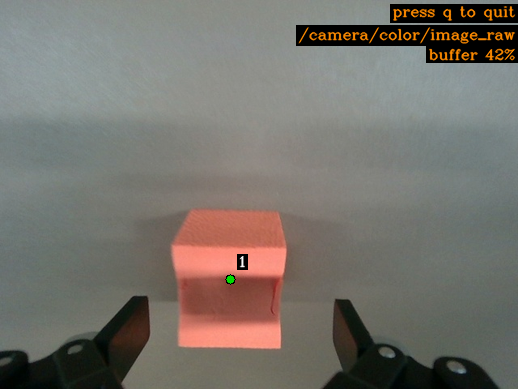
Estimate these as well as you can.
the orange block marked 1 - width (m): 0.054
